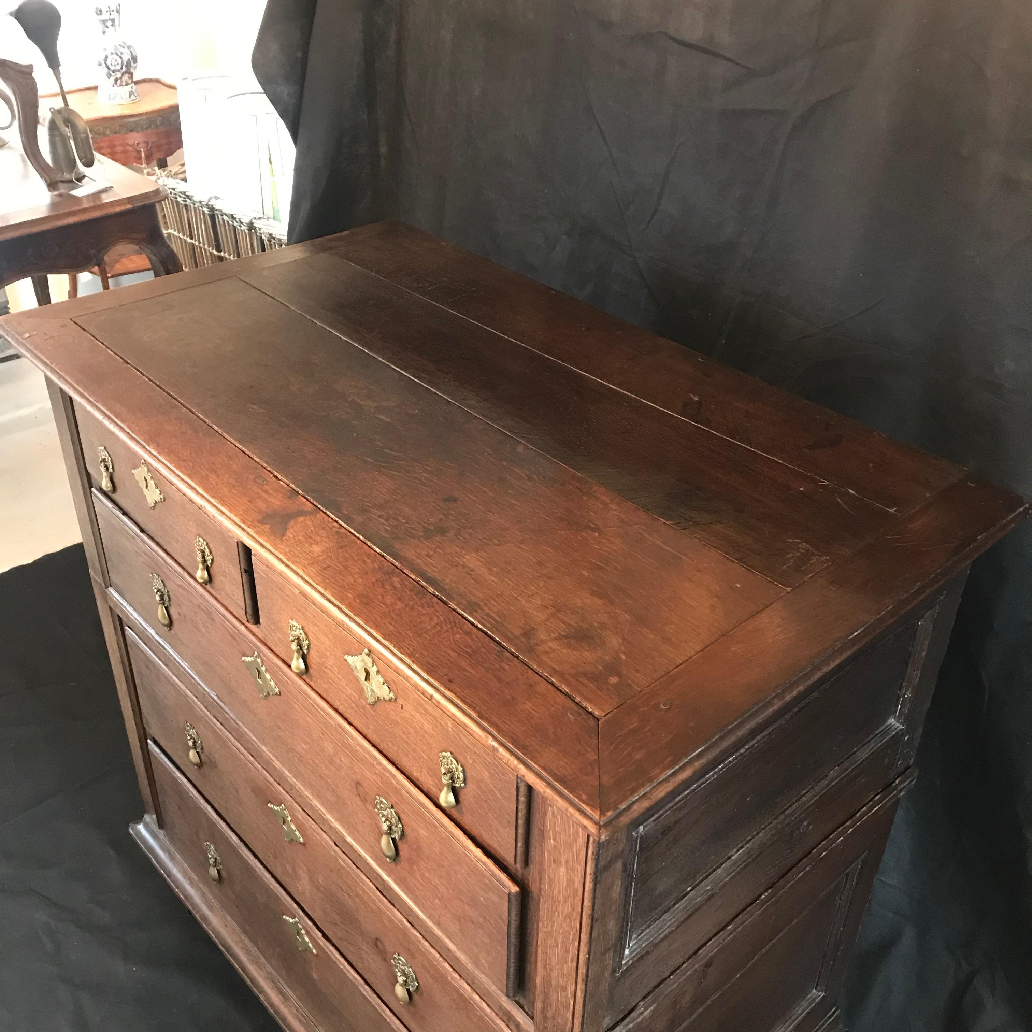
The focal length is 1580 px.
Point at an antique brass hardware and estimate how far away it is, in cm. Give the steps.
Position in the image: (388, 828)
Endpoints: (381, 796), (393, 862)
Apparent span = √((393 - 381)² + (862 - 796)²) = 67 px
Actual span ≈ 6.4 cm
Depth = focal length · actual span / apparent span = 1580 · 6.4 / 67 = 150.9 cm
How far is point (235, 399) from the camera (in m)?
1.622
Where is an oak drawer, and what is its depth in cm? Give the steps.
Position in the image: (325, 761)
Endpoints: (94, 492), (515, 975)
Apparent span = √((515 - 94)² + (975 - 492)²) = 641 px
Actual span ≈ 63.8 cm
Depth = focal length · actual span / apparent span = 1580 · 63.8 / 641 = 157.3 cm
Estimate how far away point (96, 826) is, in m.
2.332
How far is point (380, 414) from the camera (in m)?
1.603
